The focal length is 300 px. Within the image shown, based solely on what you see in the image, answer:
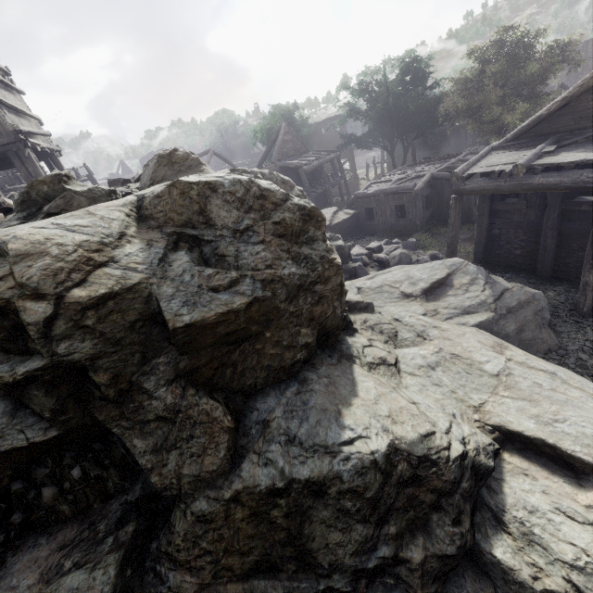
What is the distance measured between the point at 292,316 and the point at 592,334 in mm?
9563

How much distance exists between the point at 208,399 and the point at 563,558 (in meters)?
4.91

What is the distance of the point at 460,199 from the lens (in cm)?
1174

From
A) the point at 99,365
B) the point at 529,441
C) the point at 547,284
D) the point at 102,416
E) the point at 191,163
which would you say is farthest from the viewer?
the point at 547,284

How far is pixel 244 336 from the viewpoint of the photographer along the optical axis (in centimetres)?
439

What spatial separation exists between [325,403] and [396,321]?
4.94 m

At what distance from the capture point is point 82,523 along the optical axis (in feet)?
12.1

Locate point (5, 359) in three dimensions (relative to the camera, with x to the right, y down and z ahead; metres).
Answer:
(-3.04, 0.65, 3.09)

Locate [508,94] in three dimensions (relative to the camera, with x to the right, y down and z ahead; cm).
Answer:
(1776, -1698, 2488)

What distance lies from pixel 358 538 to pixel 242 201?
16.5 feet

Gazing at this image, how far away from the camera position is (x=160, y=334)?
12.2ft

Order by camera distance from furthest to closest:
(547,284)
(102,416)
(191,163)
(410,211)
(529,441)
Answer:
(410,211) > (547,284) > (191,163) > (529,441) > (102,416)

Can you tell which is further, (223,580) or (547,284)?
(547,284)

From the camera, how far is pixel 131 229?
406 cm

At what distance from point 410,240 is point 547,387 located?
11.0 m

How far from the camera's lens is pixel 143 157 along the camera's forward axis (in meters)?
65.1

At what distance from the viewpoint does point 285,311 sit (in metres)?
4.91

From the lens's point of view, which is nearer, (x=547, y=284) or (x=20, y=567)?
(x=20, y=567)

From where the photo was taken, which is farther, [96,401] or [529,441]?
[529,441]

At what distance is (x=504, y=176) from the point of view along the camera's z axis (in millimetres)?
9961

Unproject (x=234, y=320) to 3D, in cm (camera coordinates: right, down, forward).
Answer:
(-85, 32, 407)

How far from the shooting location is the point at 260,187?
492 centimetres

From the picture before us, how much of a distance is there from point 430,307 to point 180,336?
799cm
